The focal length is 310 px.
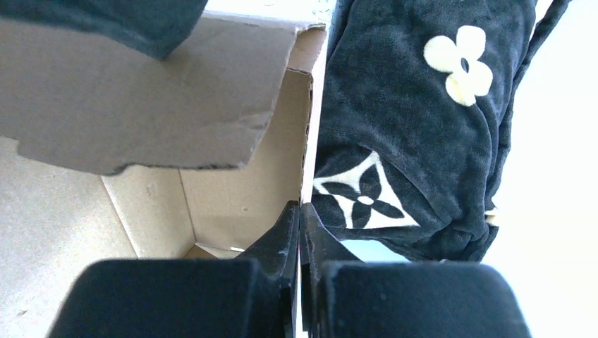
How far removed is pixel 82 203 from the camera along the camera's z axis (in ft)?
0.483

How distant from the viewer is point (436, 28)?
1.271ft

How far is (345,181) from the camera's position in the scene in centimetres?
42.6

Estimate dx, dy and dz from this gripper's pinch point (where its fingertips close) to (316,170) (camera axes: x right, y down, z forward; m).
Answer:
(0.022, -0.022, 0.295)

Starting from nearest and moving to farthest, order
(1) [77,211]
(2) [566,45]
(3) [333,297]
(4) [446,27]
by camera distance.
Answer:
1. (3) [333,297]
2. (1) [77,211]
3. (4) [446,27]
4. (2) [566,45]

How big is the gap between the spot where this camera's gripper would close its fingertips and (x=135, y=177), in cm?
9.6

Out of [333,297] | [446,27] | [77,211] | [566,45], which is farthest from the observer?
[566,45]

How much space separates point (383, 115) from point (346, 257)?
365mm

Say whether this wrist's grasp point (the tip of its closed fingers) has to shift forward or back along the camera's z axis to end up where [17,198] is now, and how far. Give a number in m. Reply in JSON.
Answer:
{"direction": "back", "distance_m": 0.030}

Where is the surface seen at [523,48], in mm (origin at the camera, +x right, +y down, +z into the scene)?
(321, -181, 437)

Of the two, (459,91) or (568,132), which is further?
(568,132)

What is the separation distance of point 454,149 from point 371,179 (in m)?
0.122

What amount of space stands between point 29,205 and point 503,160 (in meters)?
0.552

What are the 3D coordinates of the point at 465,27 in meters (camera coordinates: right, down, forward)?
(0.209, -0.185, 0.386)

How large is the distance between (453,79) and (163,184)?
37.4cm

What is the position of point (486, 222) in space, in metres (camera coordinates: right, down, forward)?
(0.296, 0.080, 0.486)

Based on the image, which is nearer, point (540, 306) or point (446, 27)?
point (446, 27)

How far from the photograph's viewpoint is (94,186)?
0.152 metres

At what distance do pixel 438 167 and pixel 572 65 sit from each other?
330 mm

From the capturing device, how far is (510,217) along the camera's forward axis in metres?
0.536

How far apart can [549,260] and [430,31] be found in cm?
43.7

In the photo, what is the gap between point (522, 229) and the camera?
1.739 ft

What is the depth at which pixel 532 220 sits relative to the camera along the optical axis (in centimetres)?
52.6

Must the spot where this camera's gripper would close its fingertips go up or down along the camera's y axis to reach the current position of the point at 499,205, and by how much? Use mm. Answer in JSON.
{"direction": "down", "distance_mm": 41}

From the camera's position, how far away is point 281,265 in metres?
0.075

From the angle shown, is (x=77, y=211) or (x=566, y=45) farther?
(x=566, y=45)

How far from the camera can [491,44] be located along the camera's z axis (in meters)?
0.397
